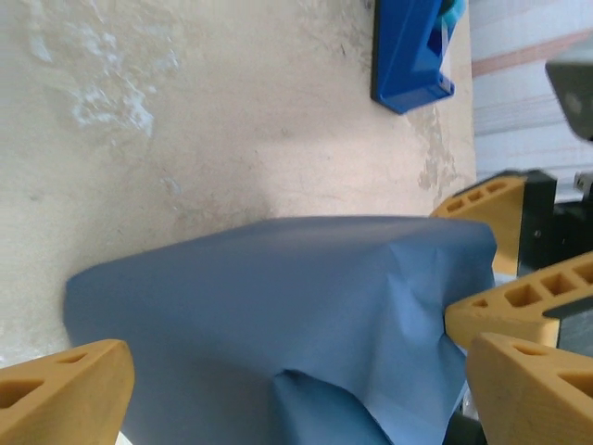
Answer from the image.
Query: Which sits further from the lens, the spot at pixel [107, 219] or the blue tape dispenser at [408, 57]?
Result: blue tape dispenser at [408, 57]
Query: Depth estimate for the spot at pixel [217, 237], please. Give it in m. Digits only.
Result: 0.216
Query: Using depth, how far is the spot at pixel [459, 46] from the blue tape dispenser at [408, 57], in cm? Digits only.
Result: 27.1
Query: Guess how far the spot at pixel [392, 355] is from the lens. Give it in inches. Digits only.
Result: 4.5
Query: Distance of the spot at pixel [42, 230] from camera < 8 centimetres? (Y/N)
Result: N
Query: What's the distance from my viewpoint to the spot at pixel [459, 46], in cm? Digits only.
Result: 55.5
